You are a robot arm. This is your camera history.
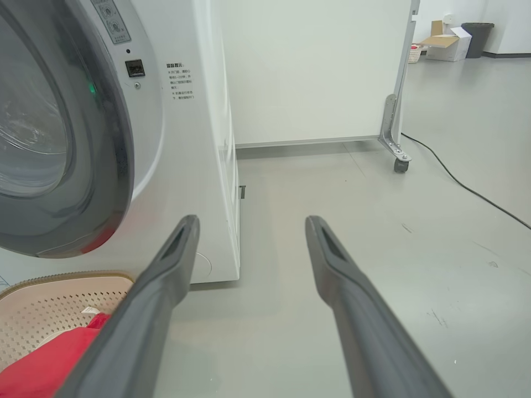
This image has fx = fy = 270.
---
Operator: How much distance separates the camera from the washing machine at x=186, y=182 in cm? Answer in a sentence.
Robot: From where the picture was taken, the washing machine at x=186, y=182 is about 41.3 centimeters away.
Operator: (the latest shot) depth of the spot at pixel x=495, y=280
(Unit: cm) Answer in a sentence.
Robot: The distance from the camera to the spot at pixel x=495, y=280 is 59.1 centimeters.
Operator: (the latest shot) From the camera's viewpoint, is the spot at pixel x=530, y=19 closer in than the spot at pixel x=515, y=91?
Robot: no
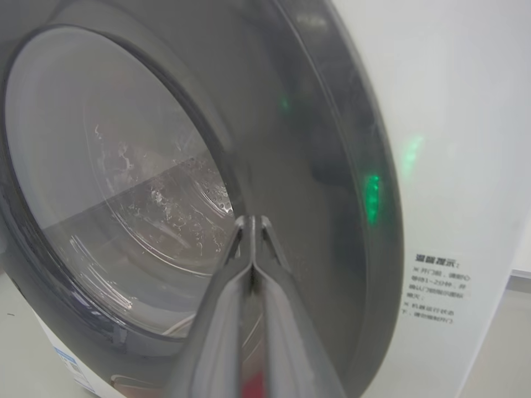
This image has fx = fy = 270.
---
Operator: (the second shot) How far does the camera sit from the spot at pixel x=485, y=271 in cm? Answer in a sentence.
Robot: From the lens, the spot at pixel x=485, y=271 is about 12.8 centimeters away.
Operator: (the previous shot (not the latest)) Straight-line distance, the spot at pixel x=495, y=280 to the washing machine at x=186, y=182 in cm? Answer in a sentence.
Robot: The distance separating the spot at pixel x=495, y=280 and the washing machine at x=186, y=182 is roughly 65.5 centimeters.
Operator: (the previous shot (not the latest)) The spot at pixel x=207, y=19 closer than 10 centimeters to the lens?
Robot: no
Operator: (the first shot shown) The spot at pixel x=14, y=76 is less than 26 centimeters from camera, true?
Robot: no
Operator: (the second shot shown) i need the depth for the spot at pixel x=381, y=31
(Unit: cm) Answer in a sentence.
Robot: The distance from the camera to the spot at pixel x=381, y=31 comes out to 10.9 centimeters.
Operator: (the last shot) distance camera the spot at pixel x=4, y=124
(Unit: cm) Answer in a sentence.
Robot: The spot at pixel x=4, y=124 appears at a camera distance of 21.1 centimeters.
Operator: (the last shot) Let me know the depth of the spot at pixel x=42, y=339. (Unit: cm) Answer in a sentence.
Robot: The picture puts the spot at pixel x=42, y=339 at a depth of 59.3 centimeters.
